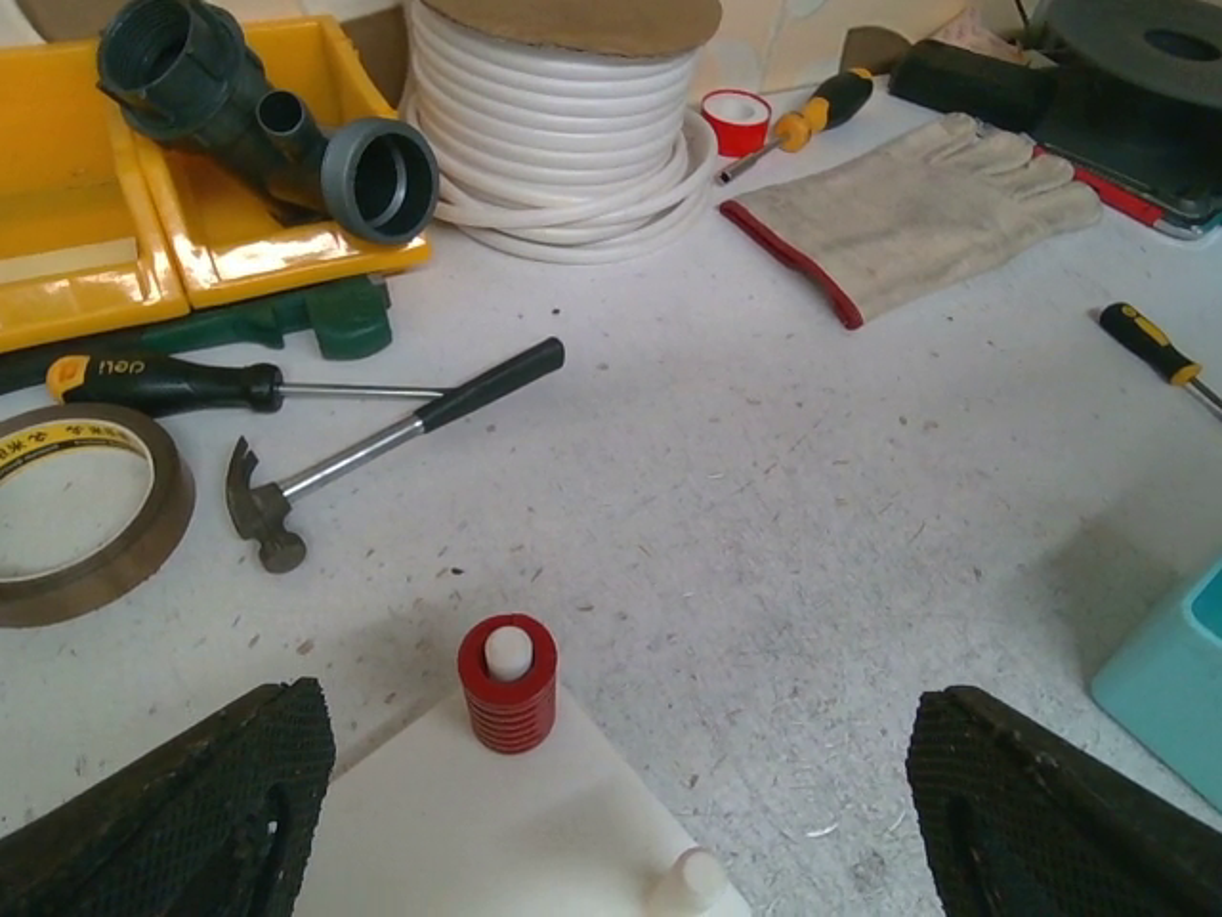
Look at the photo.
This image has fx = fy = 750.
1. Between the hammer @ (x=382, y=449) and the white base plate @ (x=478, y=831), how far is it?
About 175 mm.
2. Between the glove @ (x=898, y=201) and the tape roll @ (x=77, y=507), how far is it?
About 482 mm.
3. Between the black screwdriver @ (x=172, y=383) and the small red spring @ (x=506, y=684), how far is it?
About 228 mm.
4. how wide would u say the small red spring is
About 27 mm.
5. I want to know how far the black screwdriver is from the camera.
About 331 mm.
